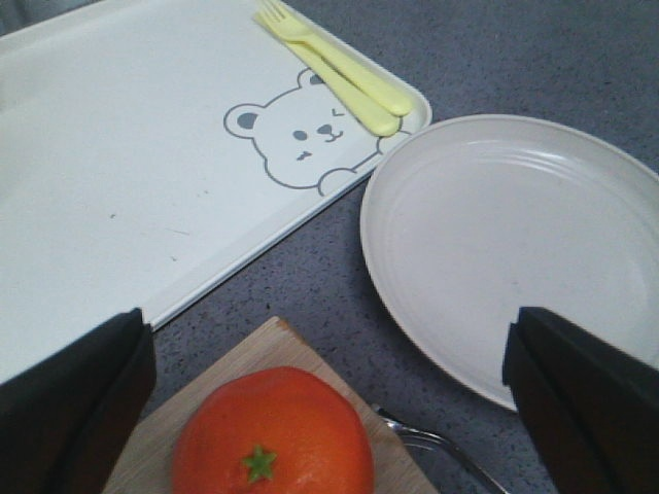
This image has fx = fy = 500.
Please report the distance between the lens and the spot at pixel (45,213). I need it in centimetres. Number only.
29.5

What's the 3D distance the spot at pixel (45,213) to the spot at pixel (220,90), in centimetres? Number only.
14.6

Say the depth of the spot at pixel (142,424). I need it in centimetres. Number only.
21.5

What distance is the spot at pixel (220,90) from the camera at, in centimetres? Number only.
37.1

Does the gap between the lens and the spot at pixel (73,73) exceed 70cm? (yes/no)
No

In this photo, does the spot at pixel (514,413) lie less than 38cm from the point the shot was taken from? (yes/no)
Yes

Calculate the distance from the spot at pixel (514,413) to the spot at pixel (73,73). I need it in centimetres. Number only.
36.3

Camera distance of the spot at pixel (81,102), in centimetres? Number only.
35.3

